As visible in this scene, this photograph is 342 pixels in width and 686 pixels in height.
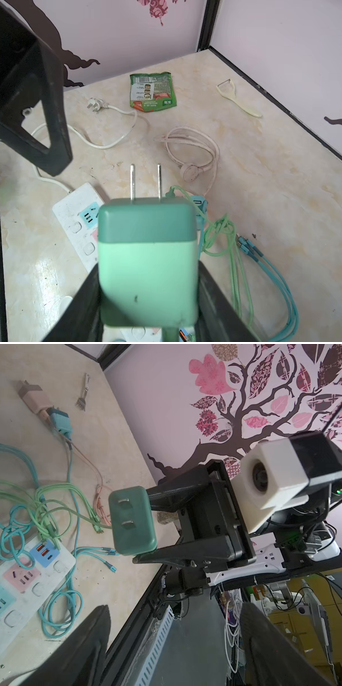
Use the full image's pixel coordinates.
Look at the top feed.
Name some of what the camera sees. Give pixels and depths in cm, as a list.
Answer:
- green snack packet (152, 93): 53.0 cm

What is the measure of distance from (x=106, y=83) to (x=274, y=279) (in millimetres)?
582

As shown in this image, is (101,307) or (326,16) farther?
(326,16)

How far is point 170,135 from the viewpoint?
465 mm

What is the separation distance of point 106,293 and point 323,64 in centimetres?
62.1

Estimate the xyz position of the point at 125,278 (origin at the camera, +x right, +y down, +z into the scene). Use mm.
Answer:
(-18, 40, 76)

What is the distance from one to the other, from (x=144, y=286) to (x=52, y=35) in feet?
2.037

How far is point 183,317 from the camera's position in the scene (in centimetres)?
7.8

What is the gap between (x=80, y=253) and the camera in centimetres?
29.2

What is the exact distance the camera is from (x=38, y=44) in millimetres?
109

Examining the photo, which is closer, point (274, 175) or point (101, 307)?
point (101, 307)

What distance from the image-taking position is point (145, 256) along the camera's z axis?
0.076m

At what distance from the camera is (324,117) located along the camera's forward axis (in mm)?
522

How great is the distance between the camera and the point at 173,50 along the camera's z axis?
2.278ft

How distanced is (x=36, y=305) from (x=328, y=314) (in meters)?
0.440

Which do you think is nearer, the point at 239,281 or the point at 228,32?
the point at 239,281

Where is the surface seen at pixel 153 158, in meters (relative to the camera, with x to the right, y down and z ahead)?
(-0.043, -0.028, 0.432)

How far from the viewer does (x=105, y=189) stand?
0.381 metres
